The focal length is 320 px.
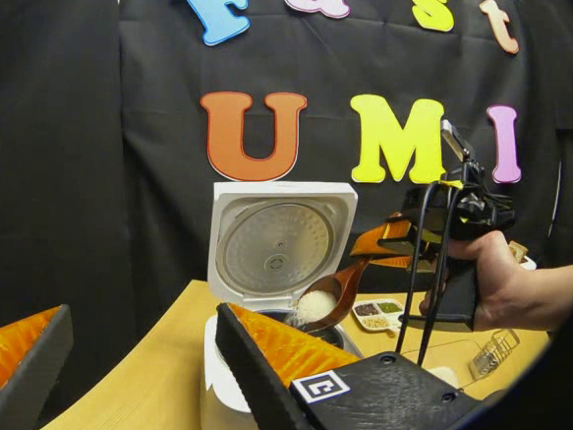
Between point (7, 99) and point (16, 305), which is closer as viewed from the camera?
point (7, 99)

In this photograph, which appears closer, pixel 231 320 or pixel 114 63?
pixel 231 320

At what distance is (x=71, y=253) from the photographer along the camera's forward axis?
0.659 m

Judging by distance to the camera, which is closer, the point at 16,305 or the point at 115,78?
the point at 16,305

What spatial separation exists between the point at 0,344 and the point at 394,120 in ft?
3.293

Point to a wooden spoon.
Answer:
[323, 298]

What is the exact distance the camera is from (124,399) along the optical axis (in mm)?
359

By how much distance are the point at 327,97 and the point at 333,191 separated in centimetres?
53.5

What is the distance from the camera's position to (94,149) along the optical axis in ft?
2.281

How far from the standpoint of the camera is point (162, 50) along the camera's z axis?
0.773 m

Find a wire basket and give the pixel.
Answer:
(490, 350)

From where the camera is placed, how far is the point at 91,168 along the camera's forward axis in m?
0.696

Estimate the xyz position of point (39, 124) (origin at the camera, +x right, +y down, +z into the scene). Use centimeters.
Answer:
(-53.7, -22.6, 51.0)

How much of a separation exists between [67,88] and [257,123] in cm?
53.7

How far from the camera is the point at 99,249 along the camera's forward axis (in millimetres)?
762

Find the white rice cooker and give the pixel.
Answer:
(222, 409)

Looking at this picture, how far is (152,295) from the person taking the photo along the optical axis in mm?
952

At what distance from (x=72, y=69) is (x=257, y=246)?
670mm

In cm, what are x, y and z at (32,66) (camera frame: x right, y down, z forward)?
(-53.6, -37.8, 44.9)

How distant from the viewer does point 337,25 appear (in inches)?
31.86
